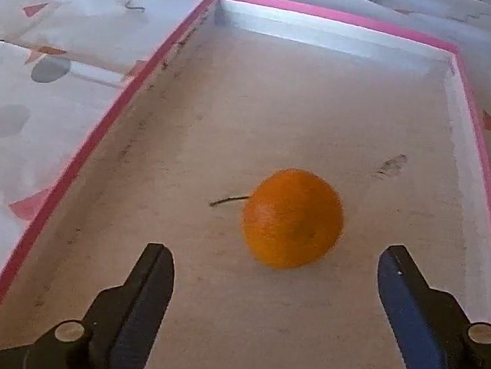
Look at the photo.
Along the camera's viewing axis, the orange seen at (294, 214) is 6 in out.
